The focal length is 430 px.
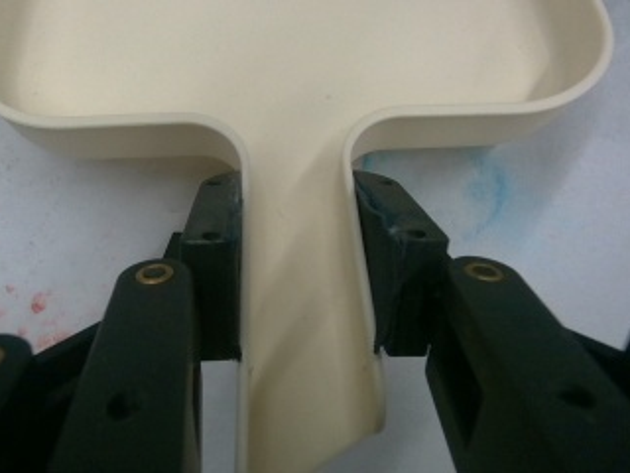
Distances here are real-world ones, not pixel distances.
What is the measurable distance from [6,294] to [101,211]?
38mm

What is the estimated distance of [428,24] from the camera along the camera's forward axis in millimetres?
121

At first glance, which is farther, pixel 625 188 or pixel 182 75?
pixel 625 188

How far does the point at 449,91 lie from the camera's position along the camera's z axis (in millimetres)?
116

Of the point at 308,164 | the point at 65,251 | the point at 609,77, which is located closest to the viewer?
the point at 308,164

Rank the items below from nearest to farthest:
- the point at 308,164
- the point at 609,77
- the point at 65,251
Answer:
1. the point at 308,164
2. the point at 65,251
3. the point at 609,77

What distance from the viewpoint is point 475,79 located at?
0.12 meters

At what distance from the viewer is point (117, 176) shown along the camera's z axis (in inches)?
5.30

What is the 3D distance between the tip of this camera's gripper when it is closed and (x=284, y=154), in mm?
16

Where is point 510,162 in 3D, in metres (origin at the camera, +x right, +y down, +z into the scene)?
(0.063, -0.024, 0.146)

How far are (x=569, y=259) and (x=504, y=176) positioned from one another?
0.03 m

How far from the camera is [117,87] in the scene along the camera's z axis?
0.371 feet

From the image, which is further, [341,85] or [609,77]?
[609,77]

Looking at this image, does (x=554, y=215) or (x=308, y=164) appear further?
(x=554, y=215)

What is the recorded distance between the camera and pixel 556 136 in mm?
149

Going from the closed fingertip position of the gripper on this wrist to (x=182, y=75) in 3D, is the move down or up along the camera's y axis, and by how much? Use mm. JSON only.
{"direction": "up", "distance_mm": 40}

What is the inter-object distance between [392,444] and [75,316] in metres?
0.10

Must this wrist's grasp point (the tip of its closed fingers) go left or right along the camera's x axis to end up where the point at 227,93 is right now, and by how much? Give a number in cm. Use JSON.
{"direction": "left", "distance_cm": 1.8}

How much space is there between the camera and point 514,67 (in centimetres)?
12.1

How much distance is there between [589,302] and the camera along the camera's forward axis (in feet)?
0.45

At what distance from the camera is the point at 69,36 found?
117 mm

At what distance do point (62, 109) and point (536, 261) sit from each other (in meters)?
0.15

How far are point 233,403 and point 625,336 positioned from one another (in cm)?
11.9

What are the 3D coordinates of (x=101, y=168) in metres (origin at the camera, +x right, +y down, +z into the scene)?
(-0.071, -0.022, 0.135)

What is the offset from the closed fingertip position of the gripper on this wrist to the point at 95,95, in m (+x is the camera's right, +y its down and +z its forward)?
(-0.055, -0.034, 0.005)

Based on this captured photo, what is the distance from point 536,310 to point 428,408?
0.07 m

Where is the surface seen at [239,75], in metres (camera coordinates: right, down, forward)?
(-0.021, -0.044, 0.115)
